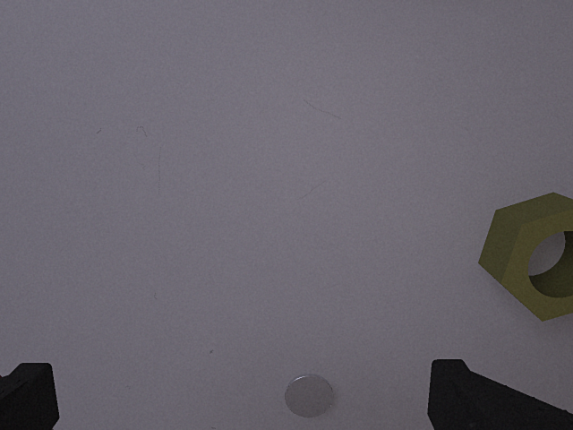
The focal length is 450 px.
nearer to lens (the coin at (309, 395) / the surface at (149, 136))	The surface at (149, 136).
distance from the coin at (309, 395) to the surface at (397, 408)	3.9 cm.
farther of the surface at (189, 66) and the surface at (187, 306)	The surface at (187, 306).
camera depth of the surface at (36, 245)	17.6 cm.
